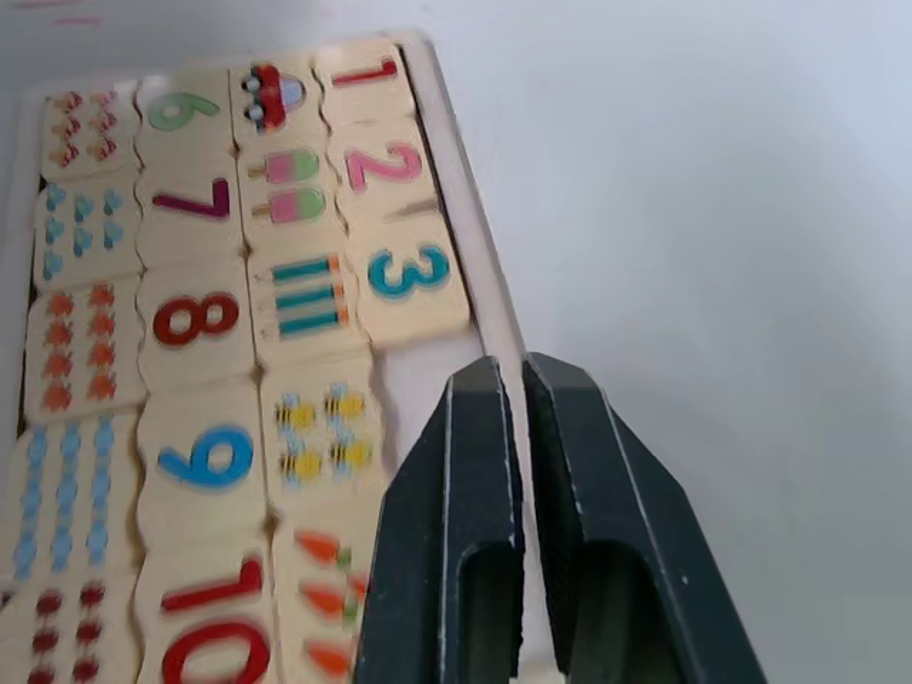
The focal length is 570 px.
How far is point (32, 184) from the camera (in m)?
0.16
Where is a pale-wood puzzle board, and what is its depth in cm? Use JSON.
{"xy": [264, 271], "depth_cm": 14.8}
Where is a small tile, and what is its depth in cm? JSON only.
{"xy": [201, 449], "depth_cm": 12.8}
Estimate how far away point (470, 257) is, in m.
0.15
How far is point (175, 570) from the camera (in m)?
0.12
